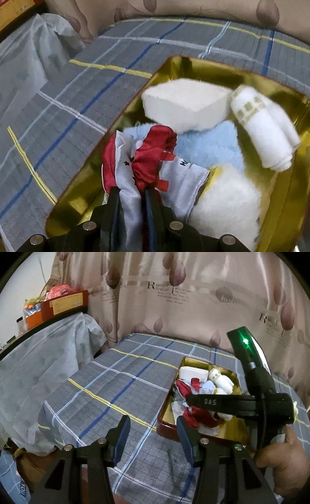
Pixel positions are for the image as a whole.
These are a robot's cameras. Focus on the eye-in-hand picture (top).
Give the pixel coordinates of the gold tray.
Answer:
(304, 136)

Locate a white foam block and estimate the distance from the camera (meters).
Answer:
[184, 108], 0.142 meters

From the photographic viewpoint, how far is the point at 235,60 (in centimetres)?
24.5

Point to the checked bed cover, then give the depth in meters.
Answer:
(83, 102), 0.261 meters

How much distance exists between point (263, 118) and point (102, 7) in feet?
1.730

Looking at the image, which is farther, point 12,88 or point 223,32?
point 12,88

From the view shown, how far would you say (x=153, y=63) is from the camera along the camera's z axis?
0.916 ft

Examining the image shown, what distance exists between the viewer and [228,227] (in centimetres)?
8.6

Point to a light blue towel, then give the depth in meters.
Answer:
(207,148), 0.139 meters

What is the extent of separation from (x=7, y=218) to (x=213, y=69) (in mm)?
344

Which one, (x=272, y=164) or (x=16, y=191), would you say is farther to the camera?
(x=16, y=191)

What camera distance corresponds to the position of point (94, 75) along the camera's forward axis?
304mm

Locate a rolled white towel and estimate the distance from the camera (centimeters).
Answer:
[264,130], 12.8 centimeters

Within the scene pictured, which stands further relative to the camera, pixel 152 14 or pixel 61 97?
pixel 152 14

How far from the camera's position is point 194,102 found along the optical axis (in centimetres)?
14.4

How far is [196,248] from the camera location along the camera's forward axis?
0.191 ft

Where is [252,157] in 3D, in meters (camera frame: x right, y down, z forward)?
(0.099, 0.028, 0.155)

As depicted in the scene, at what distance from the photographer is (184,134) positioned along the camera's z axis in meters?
0.149

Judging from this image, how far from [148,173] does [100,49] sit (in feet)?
1.175

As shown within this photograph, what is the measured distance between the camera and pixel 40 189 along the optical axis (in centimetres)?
18.3

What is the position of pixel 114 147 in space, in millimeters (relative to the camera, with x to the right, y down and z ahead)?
(-31, 16, 130)

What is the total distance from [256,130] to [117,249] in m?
0.139
